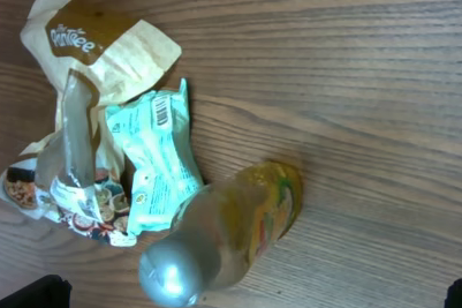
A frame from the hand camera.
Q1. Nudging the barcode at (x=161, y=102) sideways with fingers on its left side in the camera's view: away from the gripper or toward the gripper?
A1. Toward the gripper.

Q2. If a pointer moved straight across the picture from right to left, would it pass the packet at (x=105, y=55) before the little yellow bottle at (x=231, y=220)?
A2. No.

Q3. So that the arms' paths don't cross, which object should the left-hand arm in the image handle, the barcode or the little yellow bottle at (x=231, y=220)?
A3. The barcode.

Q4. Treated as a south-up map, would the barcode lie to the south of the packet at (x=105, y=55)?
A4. No.

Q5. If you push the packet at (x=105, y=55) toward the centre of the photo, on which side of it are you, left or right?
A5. Left.

